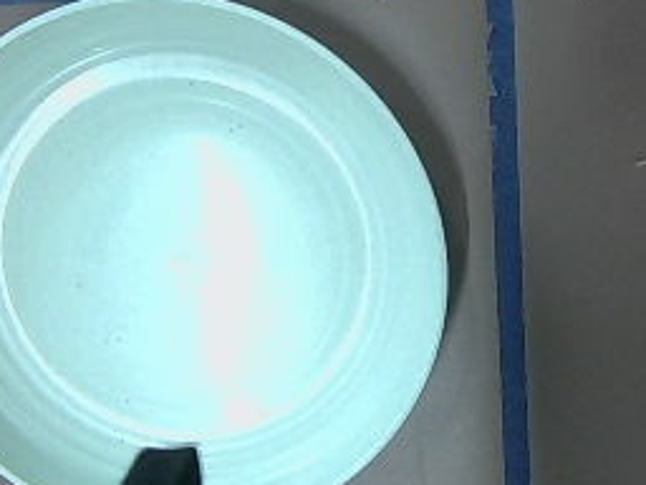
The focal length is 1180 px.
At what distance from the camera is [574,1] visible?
1.349 ft

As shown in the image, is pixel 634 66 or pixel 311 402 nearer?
pixel 634 66

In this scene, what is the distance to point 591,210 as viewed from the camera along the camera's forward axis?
428mm

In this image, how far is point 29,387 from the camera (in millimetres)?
461

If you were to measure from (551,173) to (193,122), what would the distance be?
0.131 m

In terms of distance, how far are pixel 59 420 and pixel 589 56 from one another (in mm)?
239

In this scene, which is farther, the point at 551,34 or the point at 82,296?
the point at 82,296

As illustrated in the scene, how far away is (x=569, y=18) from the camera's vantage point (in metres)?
0.413

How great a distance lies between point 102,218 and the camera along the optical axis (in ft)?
1.468

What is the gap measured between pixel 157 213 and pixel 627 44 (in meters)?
0.182

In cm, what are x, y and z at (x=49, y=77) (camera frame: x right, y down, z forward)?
(-9.6, -5.9, 43.1)

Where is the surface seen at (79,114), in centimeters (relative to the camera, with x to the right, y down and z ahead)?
(-8.7, -4.6, 43.8)

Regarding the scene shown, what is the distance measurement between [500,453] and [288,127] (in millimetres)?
149

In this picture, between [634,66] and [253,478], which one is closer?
[634,66]

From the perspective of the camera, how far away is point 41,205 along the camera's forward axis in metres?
0.449

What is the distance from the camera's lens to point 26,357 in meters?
0.460

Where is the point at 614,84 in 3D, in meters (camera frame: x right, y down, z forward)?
(0.105, -0.057, 0.416)

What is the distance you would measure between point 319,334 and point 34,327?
0.349 feet

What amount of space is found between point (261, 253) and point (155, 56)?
0.081 m

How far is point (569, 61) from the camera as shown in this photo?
41.7cm

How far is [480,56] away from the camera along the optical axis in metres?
0.420
